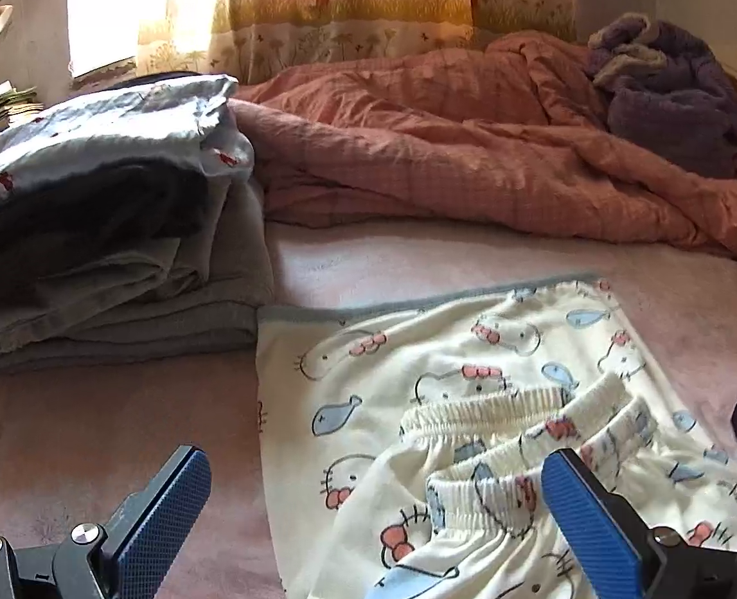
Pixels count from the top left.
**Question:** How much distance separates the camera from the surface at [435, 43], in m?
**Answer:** I'd say 1.034 m.

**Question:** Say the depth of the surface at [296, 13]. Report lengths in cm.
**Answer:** That's 98.9 cm.

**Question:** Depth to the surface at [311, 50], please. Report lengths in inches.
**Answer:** The camera is 42.1 in from the surface at [311, 50].

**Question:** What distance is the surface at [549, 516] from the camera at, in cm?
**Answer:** Maybe 11.1 cm.

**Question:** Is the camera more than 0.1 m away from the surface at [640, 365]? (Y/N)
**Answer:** Y

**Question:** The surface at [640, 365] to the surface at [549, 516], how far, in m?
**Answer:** Somewhere around 0.150 m.

